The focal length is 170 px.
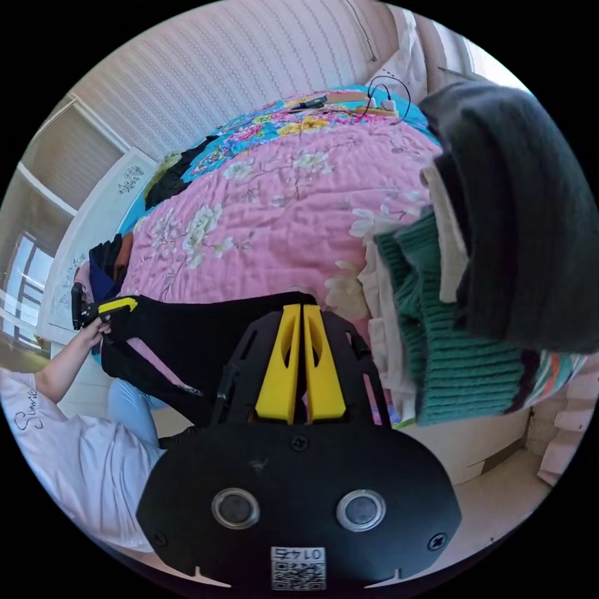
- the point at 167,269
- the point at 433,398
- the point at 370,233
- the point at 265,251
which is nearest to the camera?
the point at 433,398

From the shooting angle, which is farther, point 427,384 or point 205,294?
point 205,294

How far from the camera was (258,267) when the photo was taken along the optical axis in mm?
293

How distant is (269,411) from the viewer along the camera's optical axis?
5.8 centimetres

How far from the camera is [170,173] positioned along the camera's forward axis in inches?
27.88

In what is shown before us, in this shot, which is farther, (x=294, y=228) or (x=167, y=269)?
(x=167, y=269)

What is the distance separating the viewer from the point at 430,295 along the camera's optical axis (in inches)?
4.75

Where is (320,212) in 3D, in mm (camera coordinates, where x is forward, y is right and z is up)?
(292, 34, 170)

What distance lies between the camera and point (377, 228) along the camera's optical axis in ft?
0.697

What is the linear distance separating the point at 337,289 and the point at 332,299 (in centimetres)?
1.7

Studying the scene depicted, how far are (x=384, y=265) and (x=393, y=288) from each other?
0.115 feet

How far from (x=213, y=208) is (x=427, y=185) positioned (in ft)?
1.636

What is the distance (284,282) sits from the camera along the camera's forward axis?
270mm

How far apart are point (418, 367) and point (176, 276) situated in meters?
0.503

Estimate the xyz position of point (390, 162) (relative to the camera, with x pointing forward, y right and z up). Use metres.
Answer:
(0.287, 0.201, 0.324)

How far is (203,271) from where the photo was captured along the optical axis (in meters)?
0.337

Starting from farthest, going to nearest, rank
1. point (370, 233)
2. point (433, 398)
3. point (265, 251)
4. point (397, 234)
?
1. point (265, 251)
2. point (370, 233)
3. point (397, 234)
4. point (433, 398)

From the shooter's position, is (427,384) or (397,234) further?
(397,234)

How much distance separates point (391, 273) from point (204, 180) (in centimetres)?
72.1

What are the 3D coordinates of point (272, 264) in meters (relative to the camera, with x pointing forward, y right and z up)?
(0.286, -0.048, 0.069)

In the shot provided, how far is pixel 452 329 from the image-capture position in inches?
3.93

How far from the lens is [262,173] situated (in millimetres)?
384

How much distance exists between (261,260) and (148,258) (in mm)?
527
